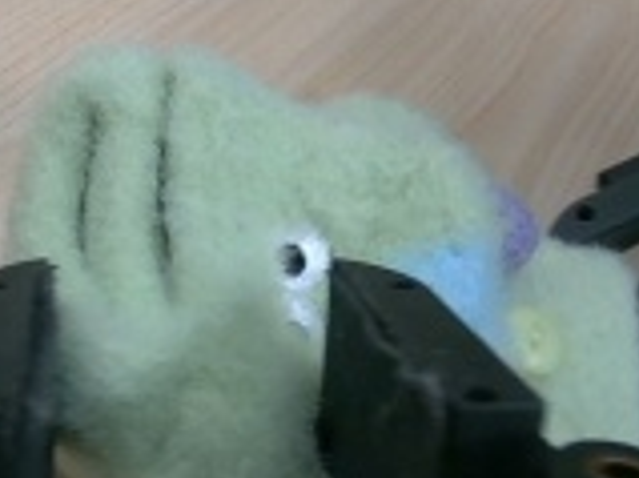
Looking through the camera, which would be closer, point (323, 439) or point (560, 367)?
point (323, 439)

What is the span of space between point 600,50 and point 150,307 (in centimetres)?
22.7

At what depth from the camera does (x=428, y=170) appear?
11.6 cm

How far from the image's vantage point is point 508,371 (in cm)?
7.9

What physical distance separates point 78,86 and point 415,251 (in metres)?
0.048

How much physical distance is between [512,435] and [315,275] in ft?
0.122

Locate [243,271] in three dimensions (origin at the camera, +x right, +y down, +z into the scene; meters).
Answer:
(-0.009, 0.004, 0.105)

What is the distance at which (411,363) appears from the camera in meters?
0.080

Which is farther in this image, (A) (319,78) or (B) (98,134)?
(A) (319,78)

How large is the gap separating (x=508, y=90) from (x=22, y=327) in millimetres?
196

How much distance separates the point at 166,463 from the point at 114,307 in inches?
0.77

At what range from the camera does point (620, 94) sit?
0.935ft

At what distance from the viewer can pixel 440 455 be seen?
0.242 ft

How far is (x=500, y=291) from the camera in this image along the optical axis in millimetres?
122

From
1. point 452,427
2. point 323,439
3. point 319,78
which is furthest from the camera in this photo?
point 319,78

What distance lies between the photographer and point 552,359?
14.0 cm

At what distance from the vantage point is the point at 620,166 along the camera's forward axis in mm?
180

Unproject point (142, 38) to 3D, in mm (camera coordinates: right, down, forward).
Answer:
(-39, -44, 190)

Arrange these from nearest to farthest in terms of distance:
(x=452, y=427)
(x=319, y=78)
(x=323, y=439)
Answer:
(x=452, y=427)
(x=323, y=439)
(x=319, y=78)

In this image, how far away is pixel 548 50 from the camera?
27.7 cm

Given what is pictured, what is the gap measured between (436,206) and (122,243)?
4.0 centimetres

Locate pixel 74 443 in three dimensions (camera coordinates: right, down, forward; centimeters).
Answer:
(-2.7, 2.3, 9.3)

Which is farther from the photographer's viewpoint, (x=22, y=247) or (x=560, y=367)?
(x=560, y=367)
